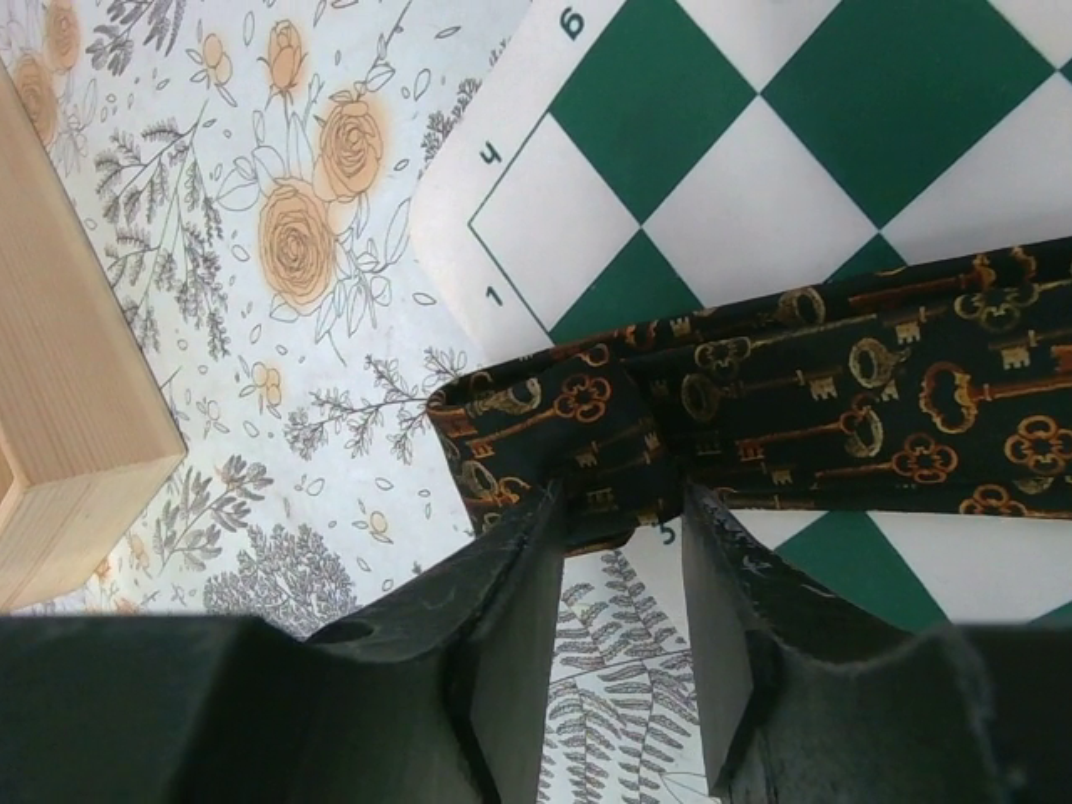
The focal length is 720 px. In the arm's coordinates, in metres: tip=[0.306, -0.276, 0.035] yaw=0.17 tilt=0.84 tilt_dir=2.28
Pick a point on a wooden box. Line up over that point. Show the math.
Wooden box: pixel (51, 444)
Where the gripper would land: (619, 499)
Offset right in the picture ≈ -0.227 m
Offset up in the picture ≈ -0.014 m (as if seen from straight overhead; perspective puts the point's pixel above the landing spot)
Picture right, in the arm's axes = (cos(yaw), sin(yaw)) = (cos(0.17), sin(0.17)) = (0.986, 0.169)
Picture up, in the arm's axes = (-sin(yaw), cos(yaw)) = (-0.169, 0.986)
Move = offset right · picture right + offset up · picture up = -0.227 · (0.986, 0.169) + (-0.014) · (-0.169, 0.986) = (-0.221, -0.052) m
Goal = tip + move = (0.306, -0.276) + (-0.221, -0.052) = (0.085, -0.328) m
Distance to move = √((-0.221)² + (-0.052)²) = 0.227 m
Lined up before moving (within 0.02 m)? 0.227 ≥ 0.02, so no
